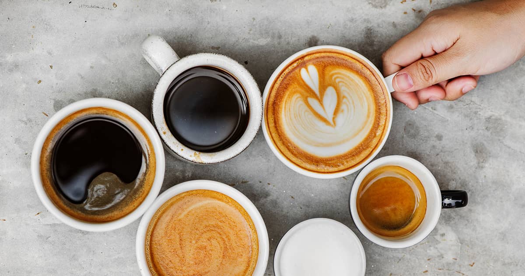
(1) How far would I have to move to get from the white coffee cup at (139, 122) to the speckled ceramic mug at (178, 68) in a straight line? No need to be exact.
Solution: Estimated: 5 cm.
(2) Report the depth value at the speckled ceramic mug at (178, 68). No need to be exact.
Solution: It's roughly 36 cm from the lens.
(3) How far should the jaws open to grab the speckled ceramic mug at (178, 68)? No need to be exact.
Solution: Maybe 8 cm.
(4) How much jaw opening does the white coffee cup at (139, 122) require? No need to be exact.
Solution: The white coffee cup at (139, 122): about 9 cm.
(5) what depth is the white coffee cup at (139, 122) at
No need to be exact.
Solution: The depth is 35 cm.
